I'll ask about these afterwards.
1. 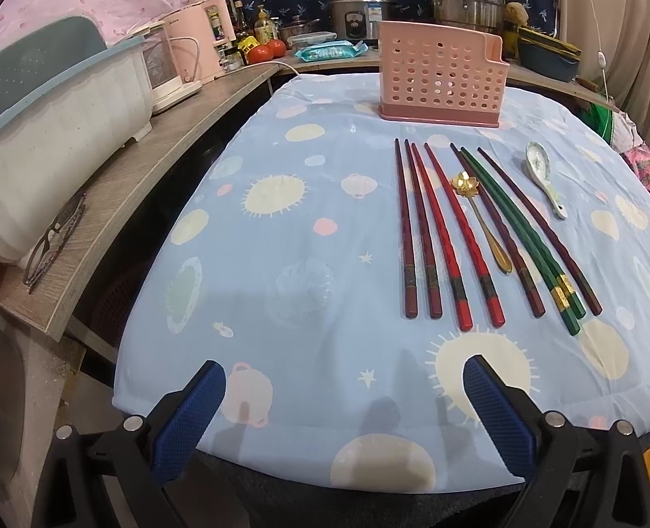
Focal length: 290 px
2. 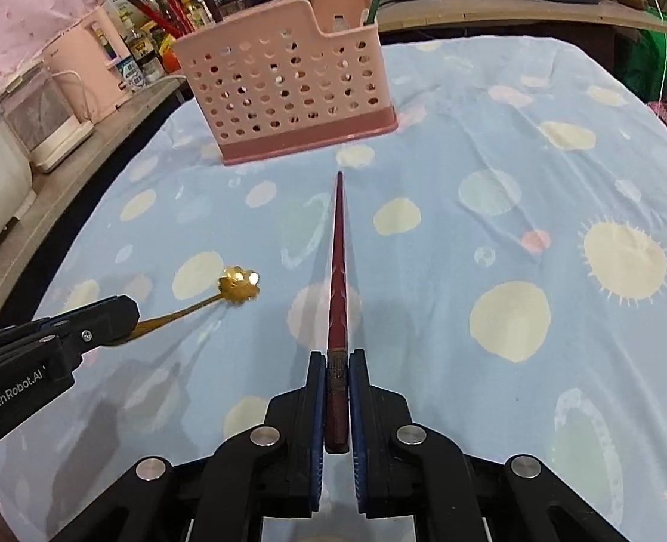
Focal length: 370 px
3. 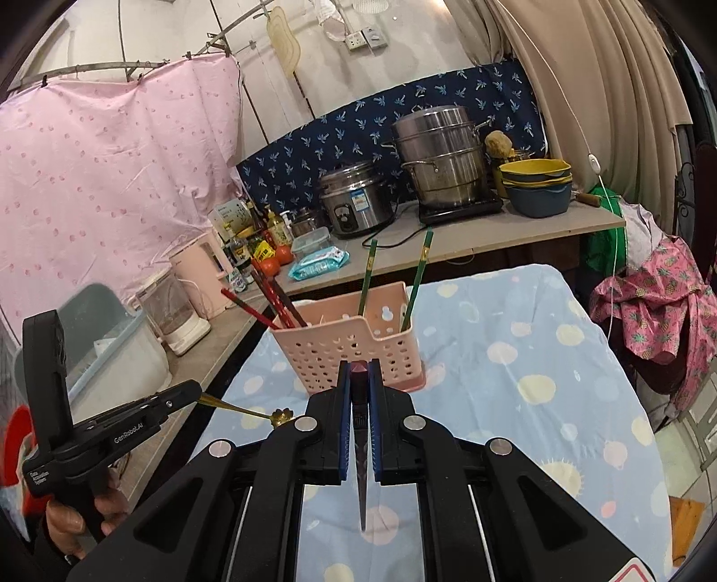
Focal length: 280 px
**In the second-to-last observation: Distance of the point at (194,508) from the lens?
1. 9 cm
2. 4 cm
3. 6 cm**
3

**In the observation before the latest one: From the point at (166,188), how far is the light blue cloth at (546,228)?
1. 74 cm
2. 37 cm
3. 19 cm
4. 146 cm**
2

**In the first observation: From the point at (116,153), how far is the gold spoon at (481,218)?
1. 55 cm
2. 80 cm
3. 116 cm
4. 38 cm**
1

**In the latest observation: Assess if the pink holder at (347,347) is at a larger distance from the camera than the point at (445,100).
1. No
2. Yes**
1

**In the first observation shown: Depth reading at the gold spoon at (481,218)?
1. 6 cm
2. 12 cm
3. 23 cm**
3

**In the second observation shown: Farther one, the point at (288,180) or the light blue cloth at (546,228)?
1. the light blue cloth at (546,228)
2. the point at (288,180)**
2

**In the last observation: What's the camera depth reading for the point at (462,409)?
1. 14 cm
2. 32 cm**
2

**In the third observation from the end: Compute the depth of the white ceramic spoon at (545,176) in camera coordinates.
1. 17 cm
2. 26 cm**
2

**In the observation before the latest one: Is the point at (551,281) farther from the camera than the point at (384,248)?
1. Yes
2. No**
2

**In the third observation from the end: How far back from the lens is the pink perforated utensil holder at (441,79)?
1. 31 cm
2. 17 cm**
1

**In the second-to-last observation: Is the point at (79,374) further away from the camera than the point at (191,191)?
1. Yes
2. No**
2

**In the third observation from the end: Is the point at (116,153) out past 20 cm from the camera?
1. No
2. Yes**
2

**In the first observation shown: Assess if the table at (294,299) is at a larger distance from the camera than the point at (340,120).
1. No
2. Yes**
1

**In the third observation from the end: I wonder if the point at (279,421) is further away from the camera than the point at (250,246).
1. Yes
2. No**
2

